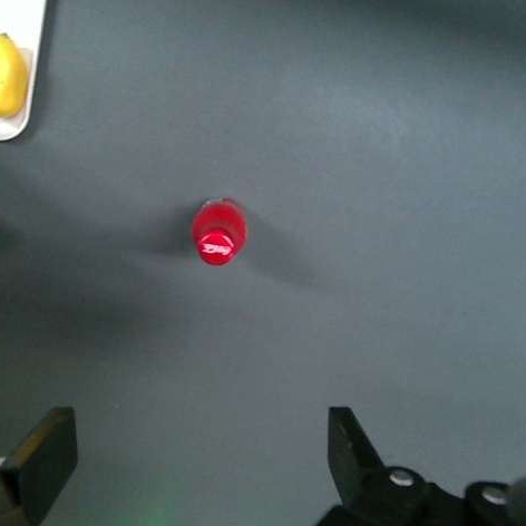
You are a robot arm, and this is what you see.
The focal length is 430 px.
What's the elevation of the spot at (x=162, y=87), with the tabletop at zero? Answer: It's 0.0 cm up.
